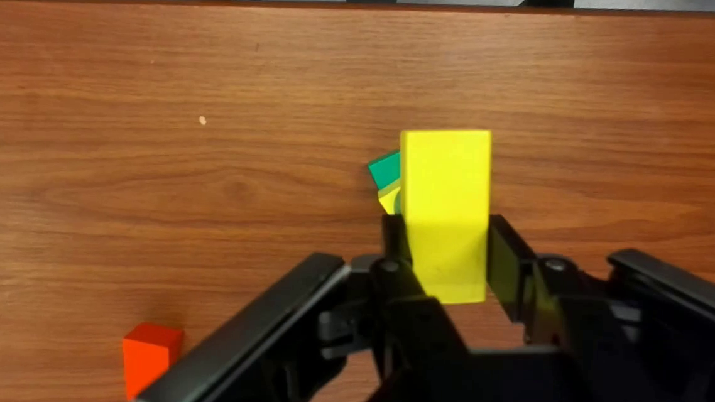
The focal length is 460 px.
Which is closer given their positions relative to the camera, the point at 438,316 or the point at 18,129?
the point at 438,316

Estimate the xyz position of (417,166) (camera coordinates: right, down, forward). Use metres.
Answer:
(0.021, -0.012, 0.159)

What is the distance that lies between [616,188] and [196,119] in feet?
0.908

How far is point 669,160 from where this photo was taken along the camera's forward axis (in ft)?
0.960

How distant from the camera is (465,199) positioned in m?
0.160

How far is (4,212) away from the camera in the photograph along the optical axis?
31.3cm

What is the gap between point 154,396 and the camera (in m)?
0.083

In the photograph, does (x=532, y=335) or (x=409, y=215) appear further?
(x=409, y=215)

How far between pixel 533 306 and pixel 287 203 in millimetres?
205

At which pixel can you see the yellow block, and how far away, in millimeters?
(445, 195), 160 millimeters

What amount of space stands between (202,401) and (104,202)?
0.270m

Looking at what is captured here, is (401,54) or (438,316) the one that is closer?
(438,316)

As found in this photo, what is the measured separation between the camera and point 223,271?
314mm

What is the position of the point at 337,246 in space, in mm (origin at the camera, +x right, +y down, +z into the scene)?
(-13, 30, 309)

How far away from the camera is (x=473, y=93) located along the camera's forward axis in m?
0.290

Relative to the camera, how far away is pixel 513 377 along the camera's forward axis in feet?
0.289

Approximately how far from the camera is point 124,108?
11.81 inches

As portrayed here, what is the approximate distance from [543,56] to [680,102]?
9.3 cm
